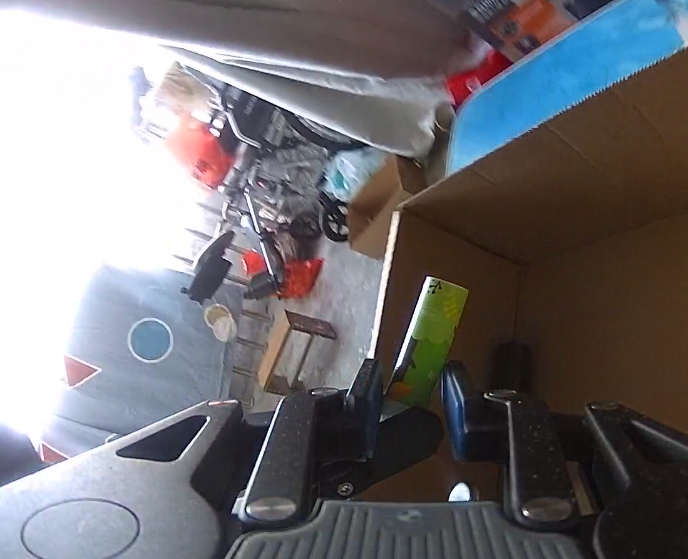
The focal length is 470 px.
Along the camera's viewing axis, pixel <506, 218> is 0.30 m out.
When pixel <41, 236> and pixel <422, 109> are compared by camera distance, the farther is pixel <41, 236>.
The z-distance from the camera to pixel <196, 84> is 2.14 m.
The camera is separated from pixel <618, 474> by 0.06 m.
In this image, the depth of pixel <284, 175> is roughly 1.79 m.
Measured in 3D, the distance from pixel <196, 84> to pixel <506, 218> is 2.24 m.
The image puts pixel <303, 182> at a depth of 1.85 m.
